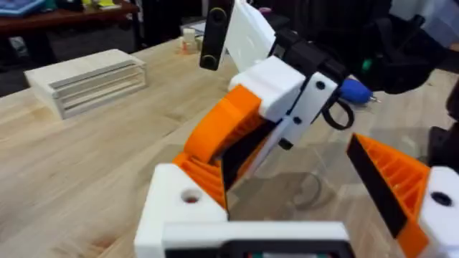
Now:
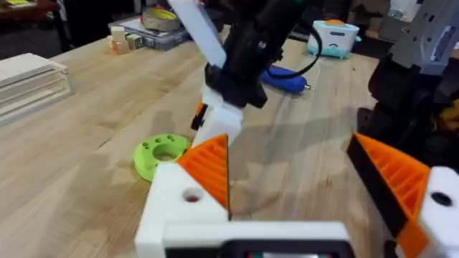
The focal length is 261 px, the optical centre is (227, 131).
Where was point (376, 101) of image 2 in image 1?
[453, 121]
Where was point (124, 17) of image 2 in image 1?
[194, 20]
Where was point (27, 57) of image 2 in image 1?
[114, 52]
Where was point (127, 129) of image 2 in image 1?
[190, 122]
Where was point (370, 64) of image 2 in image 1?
[449, 79]
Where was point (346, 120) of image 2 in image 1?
[415, 137]
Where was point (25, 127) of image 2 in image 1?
[107, 112]
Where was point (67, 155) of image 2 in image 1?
[138, 139]
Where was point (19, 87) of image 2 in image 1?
[106, 77]
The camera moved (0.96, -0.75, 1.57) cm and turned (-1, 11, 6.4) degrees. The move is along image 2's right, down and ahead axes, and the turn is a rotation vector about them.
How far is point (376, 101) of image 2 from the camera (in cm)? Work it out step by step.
Match in image 1: (453, 121)
Lens distortion: small
Without the rotation = (453, 121) rotated by (1, -11, -6.4) degrees = (375, 99)
Parallax in y = 99 - 101 = -2 px, too small to triangulate
Depth by eye: about 60.8 cm
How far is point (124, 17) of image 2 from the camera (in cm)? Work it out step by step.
Match in image 1: (194, 20)
Lens distortion: small
Without the rotation = (194, 20) rotated by (1, -11, -6.4) degrees = (127, 16)
Parallax in x = 127 - 124 = 3 px, too small to triangulate
Depth by eye: about 225.8 cm
